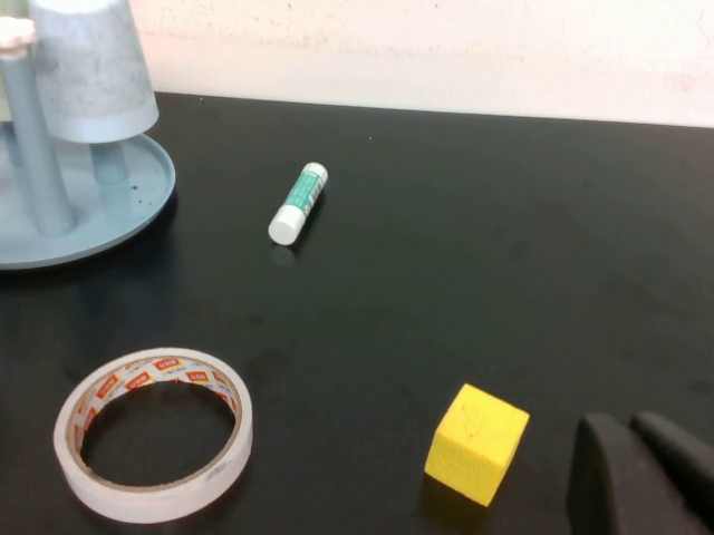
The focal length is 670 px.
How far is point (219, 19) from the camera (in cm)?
62.2
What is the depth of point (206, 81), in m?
0.662
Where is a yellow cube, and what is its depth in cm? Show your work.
Location: (476, 445)
Edge pixels: (451, 490), (497, 398)
Size in the image = √((497 − 451)² + (490 − 398)²) = 103 px
Actual size ≈ 5.3 cm
Distance from the camera = focal length × actual size / size in the image = 670 × 5.3 / 103 = 34.5 cm
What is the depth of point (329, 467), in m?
0.358
